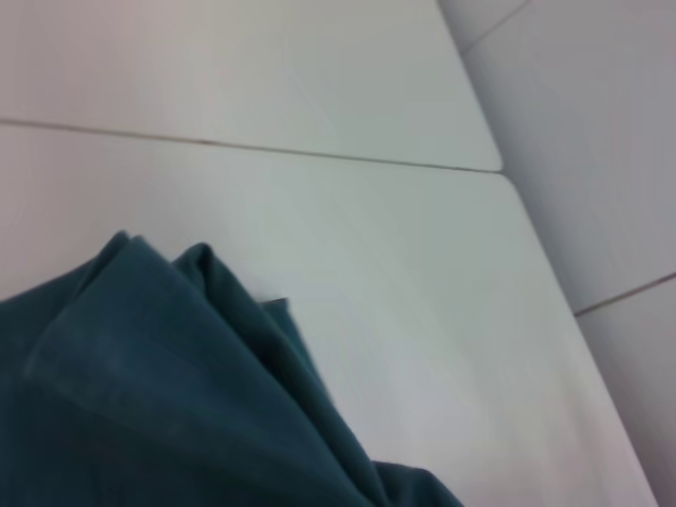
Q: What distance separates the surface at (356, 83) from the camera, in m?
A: ~0.659 m.
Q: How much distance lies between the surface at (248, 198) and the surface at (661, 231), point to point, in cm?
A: ~50.2 cm.
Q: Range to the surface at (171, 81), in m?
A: ~0.479 m.
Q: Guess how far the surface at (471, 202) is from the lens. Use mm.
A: ~727 mm.
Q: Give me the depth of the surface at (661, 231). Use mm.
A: ~734 mm.
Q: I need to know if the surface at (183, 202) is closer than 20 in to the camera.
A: Yes.
